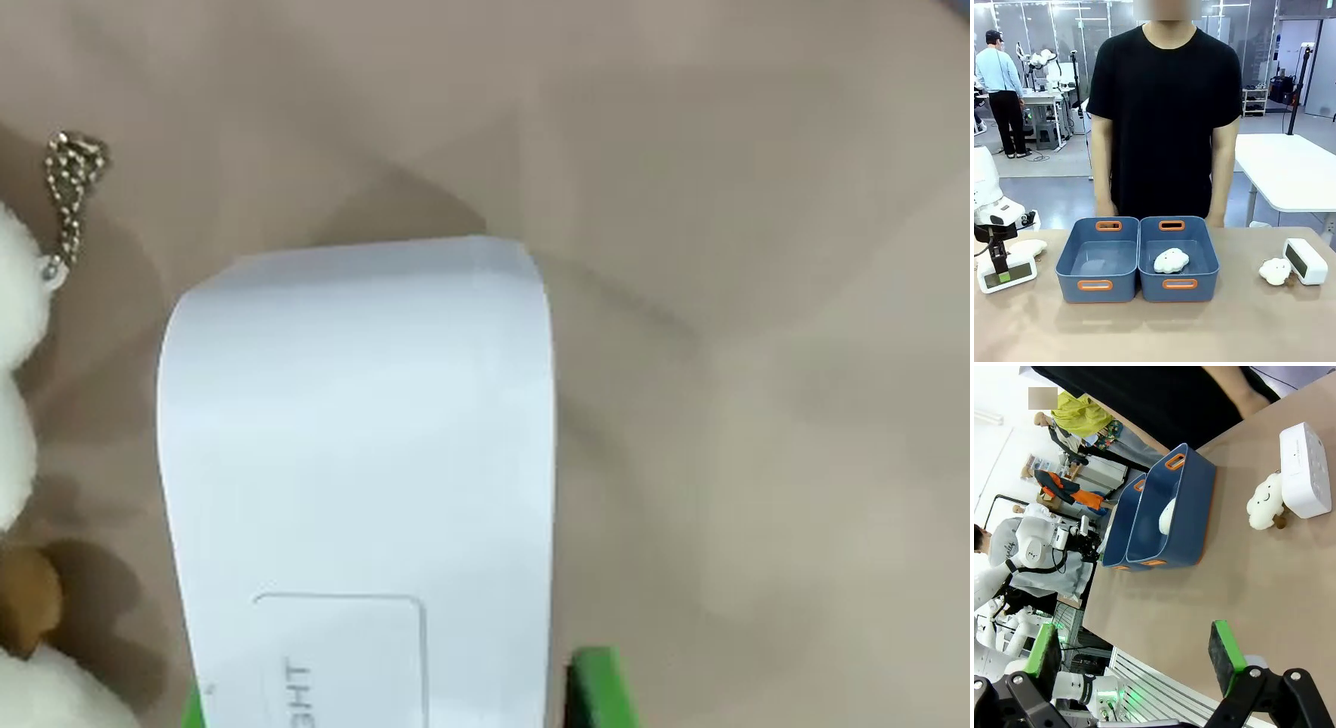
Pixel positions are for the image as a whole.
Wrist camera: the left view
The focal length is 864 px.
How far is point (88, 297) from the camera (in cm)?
16.6
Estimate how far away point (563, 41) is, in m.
0.143
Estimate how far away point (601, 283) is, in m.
0.159
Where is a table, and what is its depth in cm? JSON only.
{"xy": [801, 352], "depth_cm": 16.2}
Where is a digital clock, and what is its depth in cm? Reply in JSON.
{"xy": [356, 447], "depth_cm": 9.6}
